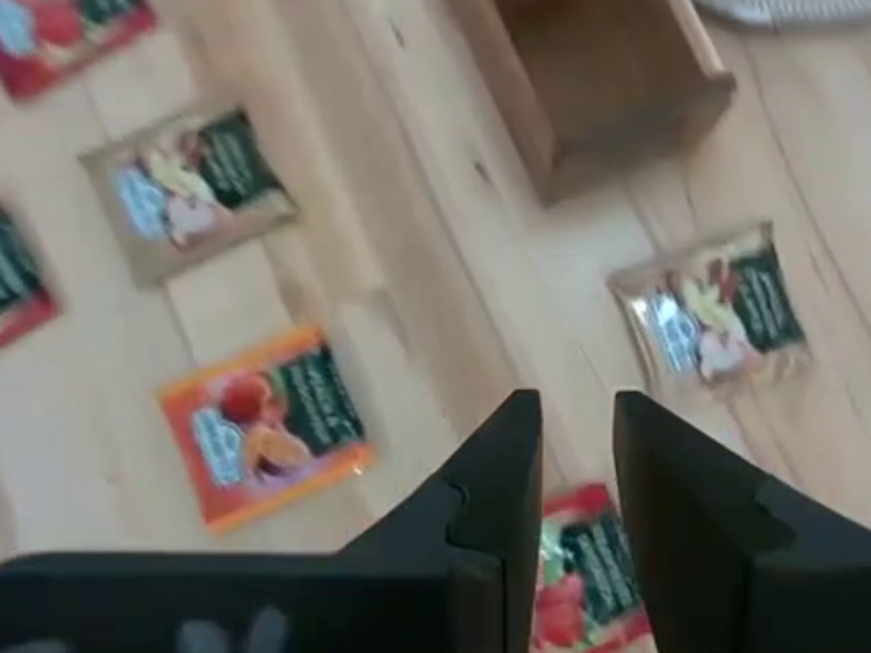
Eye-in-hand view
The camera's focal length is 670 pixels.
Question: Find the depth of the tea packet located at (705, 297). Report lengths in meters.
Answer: 0.293 meters

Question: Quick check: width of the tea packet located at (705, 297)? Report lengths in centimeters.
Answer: 6.9 centimeters

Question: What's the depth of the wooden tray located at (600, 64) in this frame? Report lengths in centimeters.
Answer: 30.1 centimeters

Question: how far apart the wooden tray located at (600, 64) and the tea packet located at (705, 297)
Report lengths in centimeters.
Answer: 11.4 centimeters

